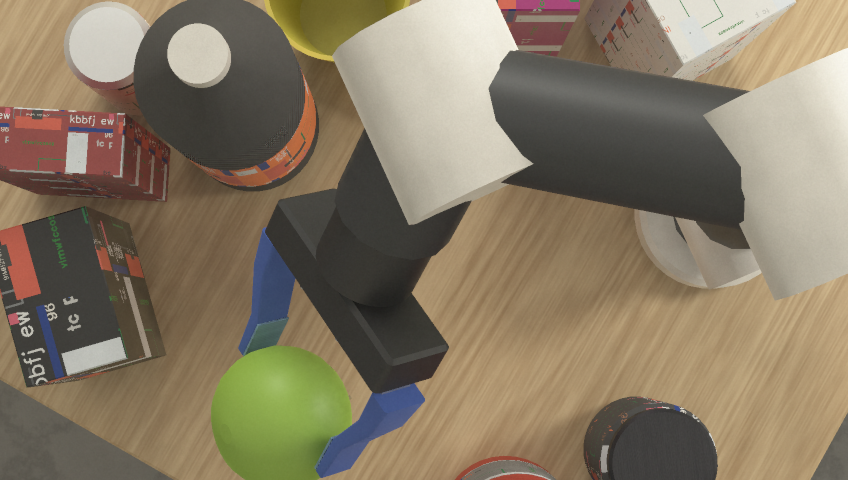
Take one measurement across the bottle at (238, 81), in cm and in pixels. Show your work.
Actual size ≈ 8.5 cm
Opposite edges: (182, 153), (280, 29)
Size in the image = √((280 - 182)² + (153 - 29)²) = 158 px
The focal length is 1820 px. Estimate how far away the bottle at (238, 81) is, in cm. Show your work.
Distance = focal length × actual size / size in the image = 1820 × 8.5 / 158 = 97.9 cm
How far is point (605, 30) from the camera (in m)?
1.17
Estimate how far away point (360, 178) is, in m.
0.81
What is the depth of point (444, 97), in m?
0.76
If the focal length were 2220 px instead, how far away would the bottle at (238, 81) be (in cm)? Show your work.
Distance = focal length × actual size / size in the image = 2220 × 8.5 / 158 = 119.4 cm
